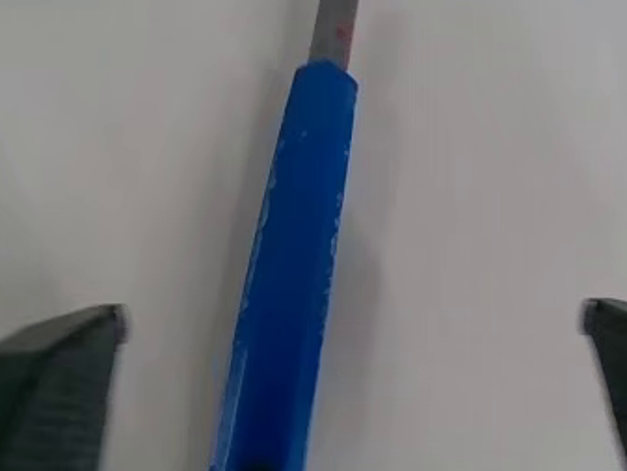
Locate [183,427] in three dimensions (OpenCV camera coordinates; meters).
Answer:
(-0.023, 0.034, 0.126)

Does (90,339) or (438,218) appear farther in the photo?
(438,218)

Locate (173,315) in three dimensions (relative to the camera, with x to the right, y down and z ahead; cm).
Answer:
(-2.6, 1.5, 13.7)

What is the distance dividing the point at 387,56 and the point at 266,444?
0.10m

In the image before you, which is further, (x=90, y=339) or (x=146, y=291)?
(x=146, y=291)

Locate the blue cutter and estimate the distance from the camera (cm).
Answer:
[287, 334], 12.2 cm

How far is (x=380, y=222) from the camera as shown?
0.15m

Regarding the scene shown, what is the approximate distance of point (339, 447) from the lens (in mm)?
128

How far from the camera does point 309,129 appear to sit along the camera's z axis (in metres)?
0.14

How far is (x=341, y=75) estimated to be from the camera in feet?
0.50

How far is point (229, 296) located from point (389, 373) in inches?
1.34

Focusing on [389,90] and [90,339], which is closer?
[90,339]

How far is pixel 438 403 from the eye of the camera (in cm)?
13.3

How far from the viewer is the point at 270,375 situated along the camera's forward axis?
0.12 meters

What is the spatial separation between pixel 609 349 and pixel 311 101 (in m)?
0.08

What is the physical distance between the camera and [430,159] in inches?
6.48

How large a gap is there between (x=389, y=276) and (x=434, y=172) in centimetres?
2.9

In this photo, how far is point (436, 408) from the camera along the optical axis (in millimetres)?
133
